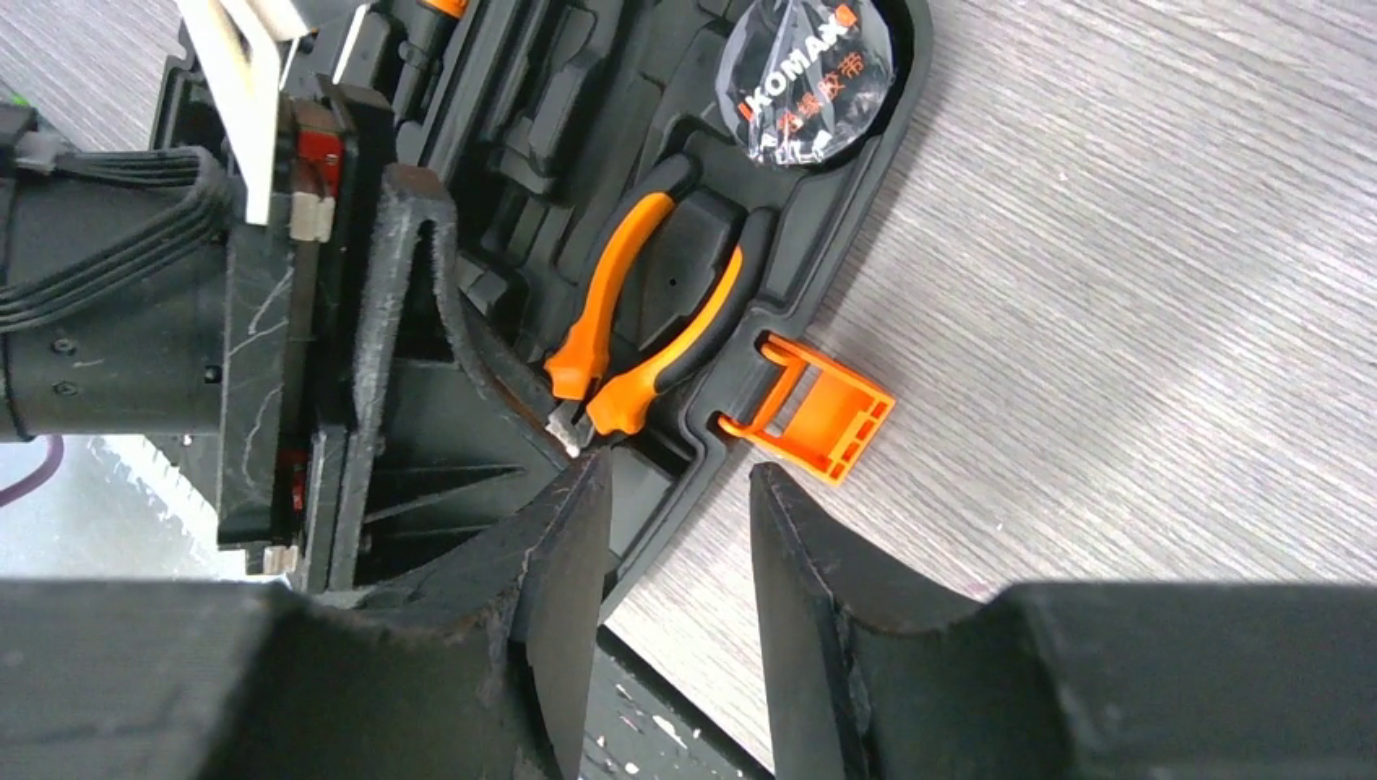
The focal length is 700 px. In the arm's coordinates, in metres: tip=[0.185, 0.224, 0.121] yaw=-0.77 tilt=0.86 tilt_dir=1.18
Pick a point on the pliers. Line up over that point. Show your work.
Pliers: pixel (614, 410)
Going straight down, the gripper lands at: (798, 415)
Gap right in the image: about -0.059 m
Gap up in the image: about 0.002 m
Image right, in the arm's axes = (cos(yaw), sin(yaw)) = (cos(-0.77), sin(-0.77)) = (0.718, -0.696)
Image up, in the arm's axes = (-sin(yaw), cos(yaw)) = (0.696, 0.718)
Move = gap right * image right + gap up * image up = -0.059 * (0.718, -0.696) + 0.002 * (0.696, 0.718) = (-0.041, 0.042) m
Goal = tip + move = (0.185, 0.224) + (-0.041, 0.042) = (0.144, 0.266) m
Distance to move = sqrt((-0.041)^2 + 0.042^2) = 0.059 m
Already lined up (within 0.02 m)? 0.059 >= 0.02, so no
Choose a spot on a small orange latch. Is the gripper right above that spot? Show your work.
Small orange latch: pixel (843, 410)
Going straight down, the gripper lands at: (798, 415)
Gap right in the image: about 0.014 m
Gap up in the image: about 0.003 m
Image right, in the arm's axes = (cos(yaw), sin(yaw)) = (cos(-0.77), sin(-0.77)) = (0.718, -0.696)
Image up, in the arm's axes = (-sin(yaw), cos(yaw)) = (0.696, 0.718)
Move = gap right * image right + gap up * image up = 0.014 * (0.718, -0.696) + 0.003 * (0.696, 0.718) = (0.012, -0.008) m
Goal = tip + move = (0.185, 0.224) + (0.012, -0.008) = (0.197, 0.216) m
Distance to move = sqrt(0.012^2 + (-0.008)^2) = 0.014 m
Lined up (within 0.02 m)? 0.014 < 0.02, so yes
